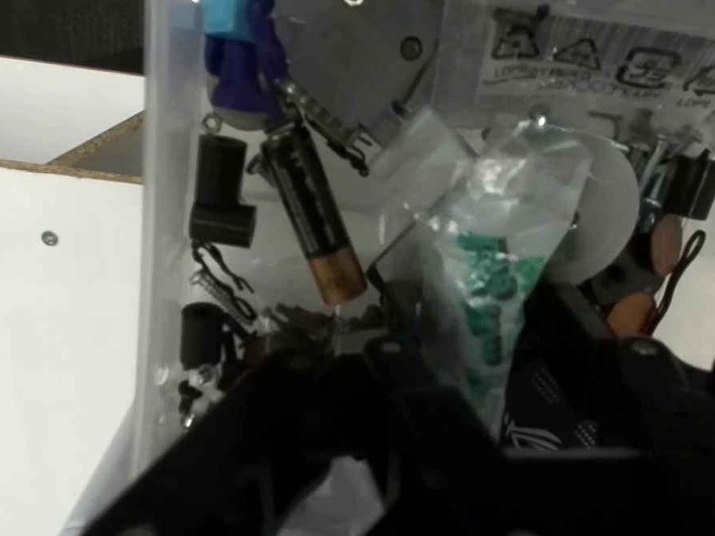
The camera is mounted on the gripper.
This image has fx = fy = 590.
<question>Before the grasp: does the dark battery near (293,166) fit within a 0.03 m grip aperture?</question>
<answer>Yes</answer>
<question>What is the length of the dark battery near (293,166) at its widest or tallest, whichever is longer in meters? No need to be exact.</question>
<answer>0.05 m</answer>
